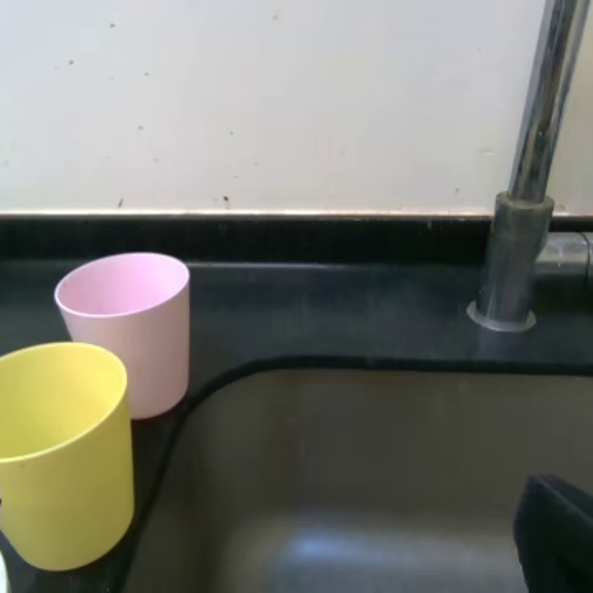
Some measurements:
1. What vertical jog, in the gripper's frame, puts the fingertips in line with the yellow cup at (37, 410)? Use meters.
down 0.093 m
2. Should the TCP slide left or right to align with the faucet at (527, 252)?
right
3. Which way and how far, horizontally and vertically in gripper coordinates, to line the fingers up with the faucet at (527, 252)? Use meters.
right 0.179 m, down 0.067 m
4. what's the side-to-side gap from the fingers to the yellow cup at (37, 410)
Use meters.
left 0.108 m
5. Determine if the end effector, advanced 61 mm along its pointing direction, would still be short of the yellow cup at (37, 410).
yes
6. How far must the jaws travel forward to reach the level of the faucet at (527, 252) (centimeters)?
27.1 cm
